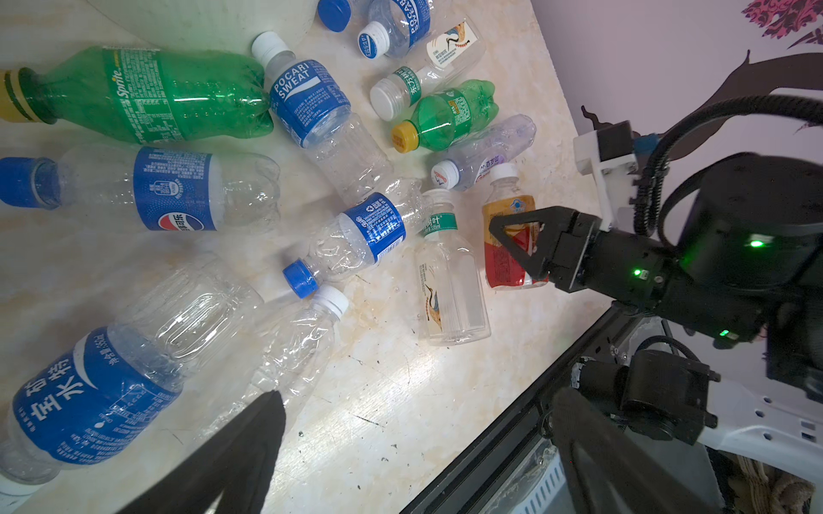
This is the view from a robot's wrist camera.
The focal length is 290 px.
1. Scanning sideways across the image, starting from which edge, right or left, would the Pepsi bottle @ column 124, row 188 turn up later?
right
2. Applying a synthetic depth-of-field filter focused right near the lens, which would lose less detail, the Pepsi bottle @ column 124, row 188 or the green bottle @ column 452, row 113?
the Pepsi bottle
3. If a horizontal line swept down the image from its top edge, which would it touch first, the Pocari Sweat bottle @ column 373, row 227 or the green bottle @ column 452, row 113?
the green bottle
4. Going sideways from the left border of the picture to the Pocari Sweat bottle @ column 373, row 227, would the path cross the Pepsi bottle @ column 124, row 188's horizontal position?
yes
